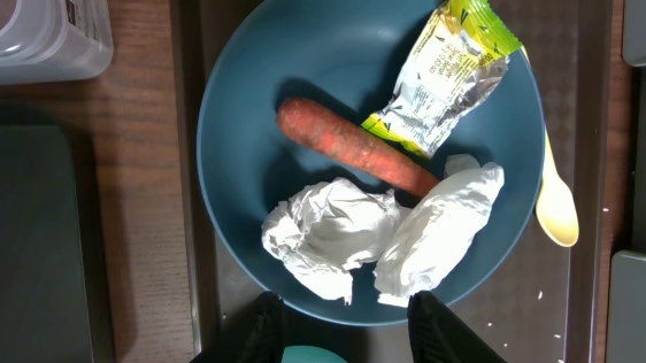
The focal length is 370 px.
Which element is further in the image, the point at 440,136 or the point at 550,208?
the point at 550,208

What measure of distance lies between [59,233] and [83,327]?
6.0cm

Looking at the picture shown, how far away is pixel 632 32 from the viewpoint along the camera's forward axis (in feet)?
0.893

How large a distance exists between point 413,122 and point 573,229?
16.1 cm

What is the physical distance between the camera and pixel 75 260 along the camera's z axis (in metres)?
0.231

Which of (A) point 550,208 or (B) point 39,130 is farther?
(A) point 550,208

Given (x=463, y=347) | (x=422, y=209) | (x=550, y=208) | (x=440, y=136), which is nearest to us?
(x=463, y=347)

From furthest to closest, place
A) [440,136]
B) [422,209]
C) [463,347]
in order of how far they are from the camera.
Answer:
[440,136]
[422,209]
[463,347]

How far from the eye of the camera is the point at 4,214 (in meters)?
0.222

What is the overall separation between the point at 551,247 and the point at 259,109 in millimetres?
246

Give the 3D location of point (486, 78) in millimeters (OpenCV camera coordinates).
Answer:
(103, -65, 228)

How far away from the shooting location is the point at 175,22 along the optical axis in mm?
227

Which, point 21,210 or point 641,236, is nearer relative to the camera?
point 21,210

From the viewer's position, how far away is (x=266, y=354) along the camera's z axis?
0.079m

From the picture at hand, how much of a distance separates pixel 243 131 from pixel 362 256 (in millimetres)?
103

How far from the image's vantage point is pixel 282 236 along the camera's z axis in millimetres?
197

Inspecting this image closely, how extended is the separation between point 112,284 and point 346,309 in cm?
14.7

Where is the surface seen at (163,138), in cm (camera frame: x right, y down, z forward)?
(-9.7, -2.6, 23.4)

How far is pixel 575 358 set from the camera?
29.6cm

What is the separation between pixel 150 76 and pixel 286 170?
0.326 ft

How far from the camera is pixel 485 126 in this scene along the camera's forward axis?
0.246m

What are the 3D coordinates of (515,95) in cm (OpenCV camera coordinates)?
(12.0, -5.3, 22.5)

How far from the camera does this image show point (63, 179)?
225 millimetres
